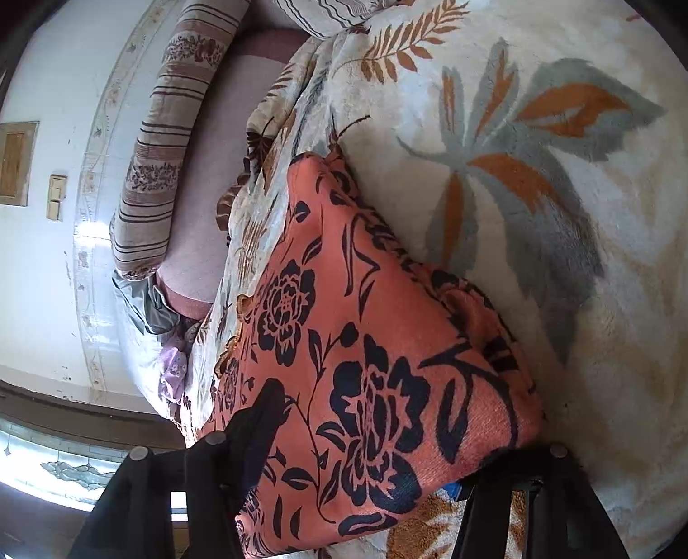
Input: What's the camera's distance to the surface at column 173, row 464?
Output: 6.0 cm
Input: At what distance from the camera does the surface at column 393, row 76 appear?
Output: 19.0 cm
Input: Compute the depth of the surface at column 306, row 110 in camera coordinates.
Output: 36.7 cm
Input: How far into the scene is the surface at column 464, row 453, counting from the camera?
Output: 5.8 cm
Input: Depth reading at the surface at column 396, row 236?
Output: 14.8 cm
